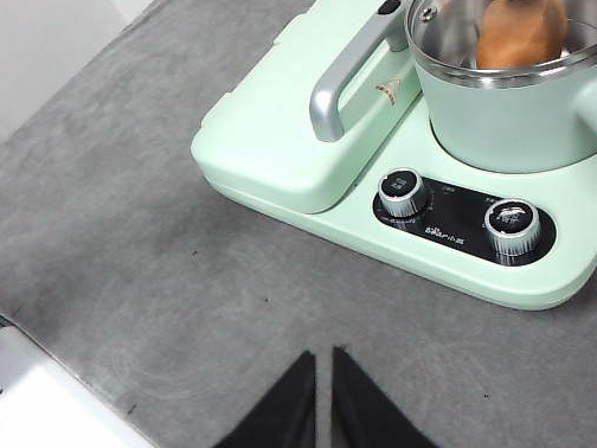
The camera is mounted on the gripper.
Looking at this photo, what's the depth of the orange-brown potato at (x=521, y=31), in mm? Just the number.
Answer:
346
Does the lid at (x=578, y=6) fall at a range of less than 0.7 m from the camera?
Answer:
Yes.
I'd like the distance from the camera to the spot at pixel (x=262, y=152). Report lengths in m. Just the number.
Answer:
0.446
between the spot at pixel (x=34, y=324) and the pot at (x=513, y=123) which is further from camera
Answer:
spot at pixel (x=34, y=324)
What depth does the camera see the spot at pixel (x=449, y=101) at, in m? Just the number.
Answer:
0.355
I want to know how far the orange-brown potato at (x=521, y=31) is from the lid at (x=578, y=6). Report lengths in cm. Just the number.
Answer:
5.6
